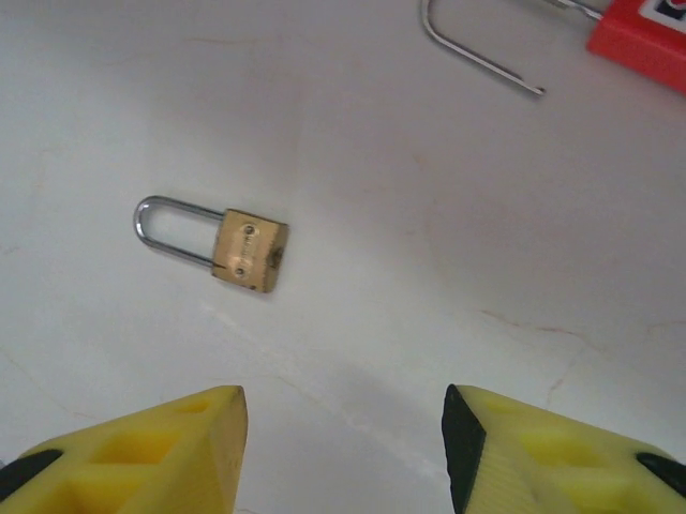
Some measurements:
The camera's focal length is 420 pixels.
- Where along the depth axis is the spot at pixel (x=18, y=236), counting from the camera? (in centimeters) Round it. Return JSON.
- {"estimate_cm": 22}
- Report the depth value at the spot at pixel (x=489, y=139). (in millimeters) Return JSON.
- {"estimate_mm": 154}
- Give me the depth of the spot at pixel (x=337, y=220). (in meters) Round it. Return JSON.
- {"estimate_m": 0.17}
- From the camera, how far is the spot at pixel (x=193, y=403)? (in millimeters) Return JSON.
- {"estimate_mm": 81}
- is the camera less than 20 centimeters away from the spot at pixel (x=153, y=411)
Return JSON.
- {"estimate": true}
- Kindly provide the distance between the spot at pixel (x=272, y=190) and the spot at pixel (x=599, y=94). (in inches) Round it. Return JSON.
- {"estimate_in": 5}
